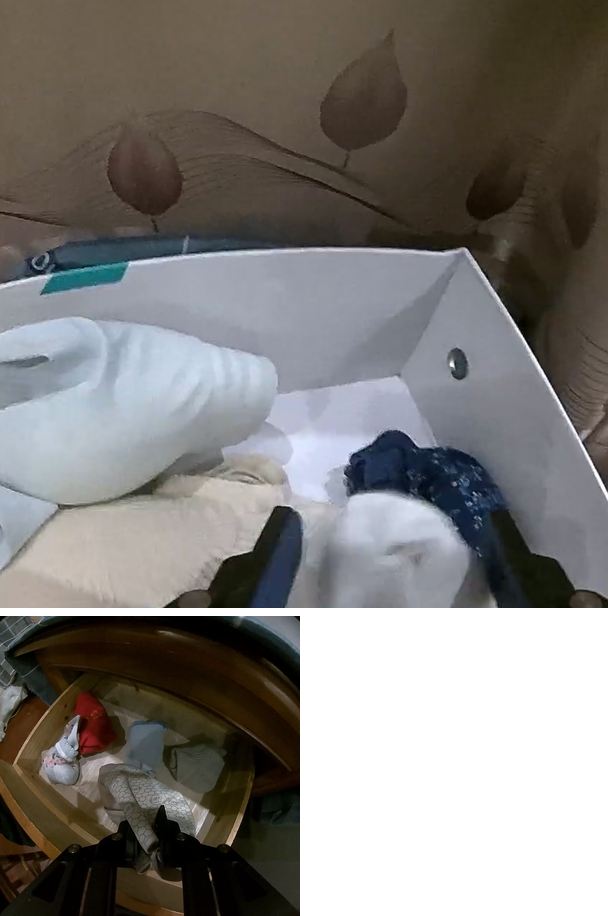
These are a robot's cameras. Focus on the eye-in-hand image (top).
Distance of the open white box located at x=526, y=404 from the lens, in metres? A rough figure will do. about 0.17 m
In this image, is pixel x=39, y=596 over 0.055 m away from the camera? yes
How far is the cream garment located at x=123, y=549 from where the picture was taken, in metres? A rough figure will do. about 0.14 m
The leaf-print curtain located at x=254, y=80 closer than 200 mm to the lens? no
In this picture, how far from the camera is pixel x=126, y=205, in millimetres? about 334 mm
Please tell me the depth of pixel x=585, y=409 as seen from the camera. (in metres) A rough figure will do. about 0.25 m
